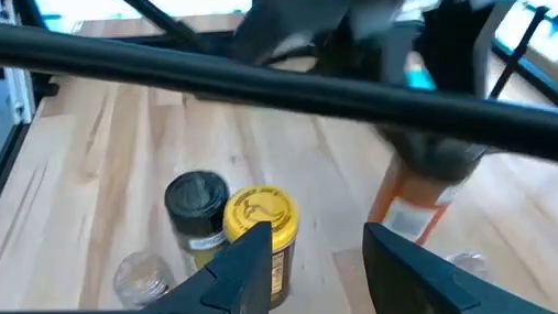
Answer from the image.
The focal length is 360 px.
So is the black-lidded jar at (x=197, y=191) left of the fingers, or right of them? left
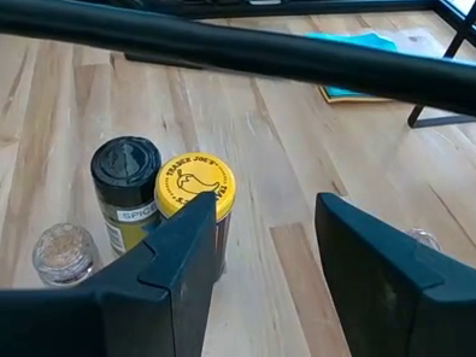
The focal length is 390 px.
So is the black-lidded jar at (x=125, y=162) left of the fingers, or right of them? left
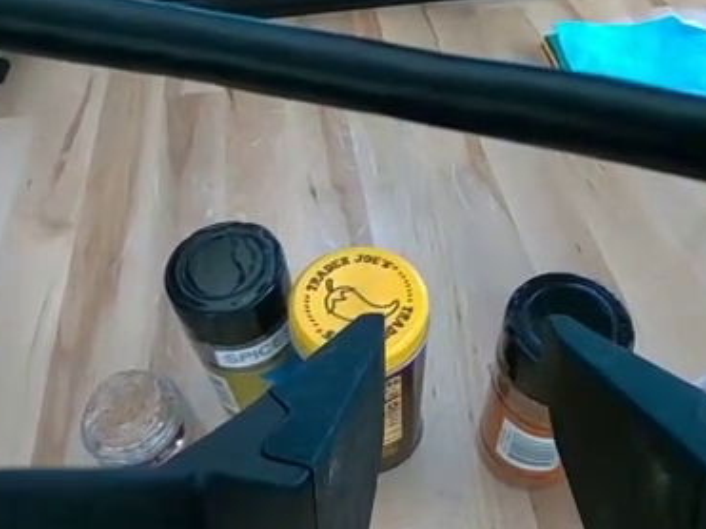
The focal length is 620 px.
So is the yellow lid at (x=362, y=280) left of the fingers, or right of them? left
